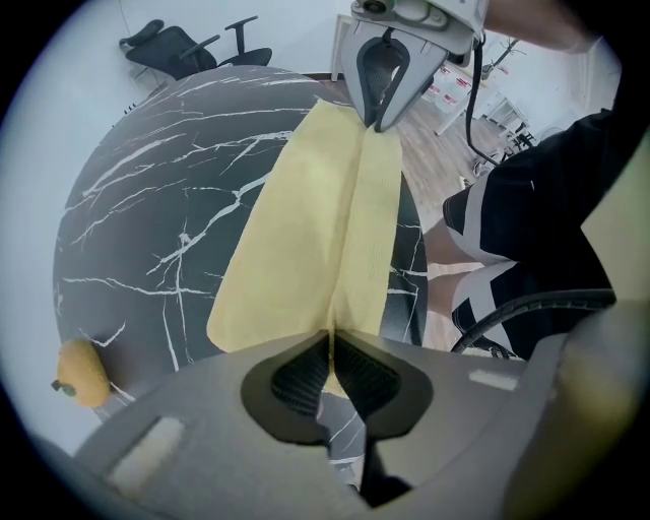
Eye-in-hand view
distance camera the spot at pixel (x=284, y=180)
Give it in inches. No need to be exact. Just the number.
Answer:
5
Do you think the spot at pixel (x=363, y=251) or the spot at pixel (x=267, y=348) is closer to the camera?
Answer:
spot at pixel (x=267, y=348)
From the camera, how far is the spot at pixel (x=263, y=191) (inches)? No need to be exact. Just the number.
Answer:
5
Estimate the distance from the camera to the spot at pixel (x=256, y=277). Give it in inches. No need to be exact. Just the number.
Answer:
4
